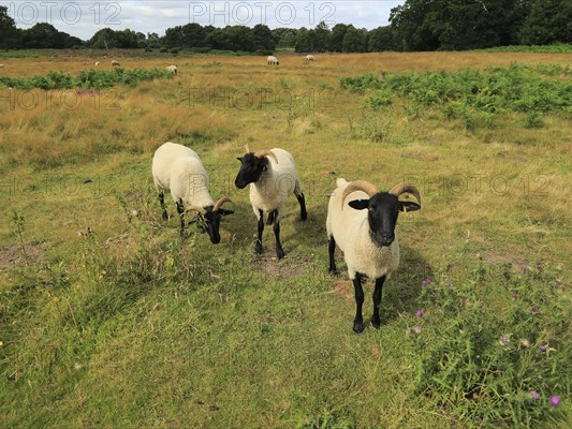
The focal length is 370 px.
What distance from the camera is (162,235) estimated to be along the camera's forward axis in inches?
225

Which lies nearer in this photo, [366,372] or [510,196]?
[366,372]

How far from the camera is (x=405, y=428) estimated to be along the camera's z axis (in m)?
3.44

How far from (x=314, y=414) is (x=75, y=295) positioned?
3.35 metres

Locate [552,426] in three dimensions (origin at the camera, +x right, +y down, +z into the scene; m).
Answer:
(2.47, 1.97, 3.40)

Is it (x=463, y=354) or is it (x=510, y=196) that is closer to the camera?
(x=463, y=354)

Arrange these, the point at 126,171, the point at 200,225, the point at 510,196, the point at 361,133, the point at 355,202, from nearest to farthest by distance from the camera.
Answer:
the point at 355,202 < the point at 200,225 < the point at 510,196 < the point at 126,171 < the point at 361,133

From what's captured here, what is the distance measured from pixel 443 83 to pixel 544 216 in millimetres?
11389

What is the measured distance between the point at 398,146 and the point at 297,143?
11.0ft

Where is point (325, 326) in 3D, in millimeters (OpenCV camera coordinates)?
(521, 1465, 4853)

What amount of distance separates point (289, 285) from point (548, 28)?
221 ft

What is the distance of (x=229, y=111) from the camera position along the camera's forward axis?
17720 millimetres

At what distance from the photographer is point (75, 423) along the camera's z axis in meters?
3.60

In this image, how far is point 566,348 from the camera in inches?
143

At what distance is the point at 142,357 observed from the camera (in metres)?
4.30

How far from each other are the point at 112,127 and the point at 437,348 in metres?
12.8

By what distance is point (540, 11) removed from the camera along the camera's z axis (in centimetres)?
5375

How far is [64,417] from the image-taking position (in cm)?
367

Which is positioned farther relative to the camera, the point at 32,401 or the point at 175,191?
the point at 175,191

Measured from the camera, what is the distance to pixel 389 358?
165 inches

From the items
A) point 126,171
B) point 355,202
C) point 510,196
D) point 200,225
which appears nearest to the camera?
point 355,202

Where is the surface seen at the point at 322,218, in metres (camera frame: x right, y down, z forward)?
(0.79, 0.08, 8.01)

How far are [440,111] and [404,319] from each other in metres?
12.4
